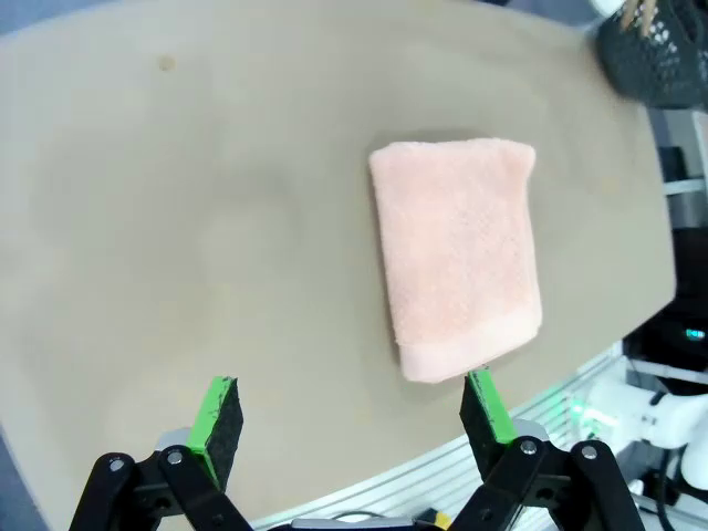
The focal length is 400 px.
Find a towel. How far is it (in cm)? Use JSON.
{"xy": [450, 198], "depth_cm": 39.0}
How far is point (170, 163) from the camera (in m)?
0.353
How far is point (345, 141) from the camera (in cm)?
42.0
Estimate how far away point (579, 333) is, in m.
0.568
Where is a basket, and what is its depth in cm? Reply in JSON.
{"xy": [637, 71], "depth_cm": 57.8}
